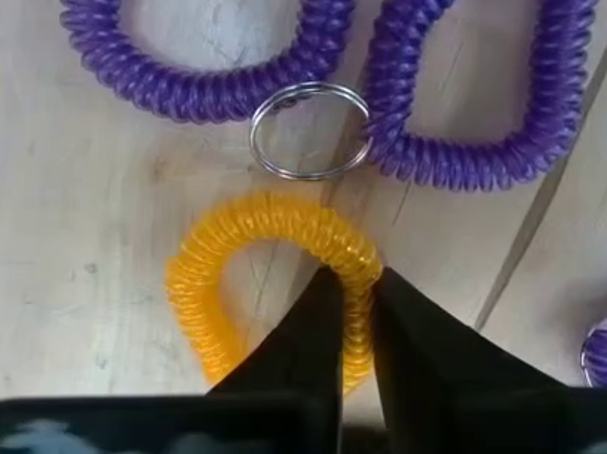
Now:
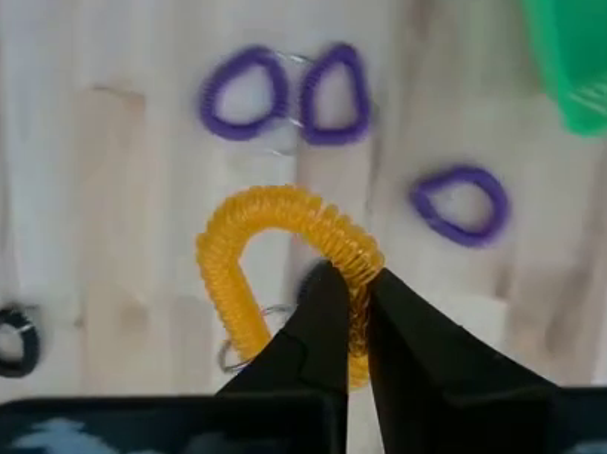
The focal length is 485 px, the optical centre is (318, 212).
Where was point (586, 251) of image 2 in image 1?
out of view
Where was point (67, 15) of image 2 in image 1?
out of view
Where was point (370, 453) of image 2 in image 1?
out of view
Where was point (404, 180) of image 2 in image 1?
[583, 296]
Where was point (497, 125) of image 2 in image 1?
out of view
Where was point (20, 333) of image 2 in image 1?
out of view
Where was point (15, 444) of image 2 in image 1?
on the gripper
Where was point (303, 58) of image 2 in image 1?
out of view
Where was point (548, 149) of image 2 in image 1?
out of view
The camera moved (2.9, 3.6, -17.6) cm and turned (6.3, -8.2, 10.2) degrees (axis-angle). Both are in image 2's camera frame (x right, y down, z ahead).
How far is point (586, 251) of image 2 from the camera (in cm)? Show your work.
Same point in image 1: out of view, so can't triangulate
Depth ≈ 27.1 cm
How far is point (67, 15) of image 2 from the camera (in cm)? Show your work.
Same point in image 1: out of view, so can't triangulate
Depth ≈ 27.0 cm
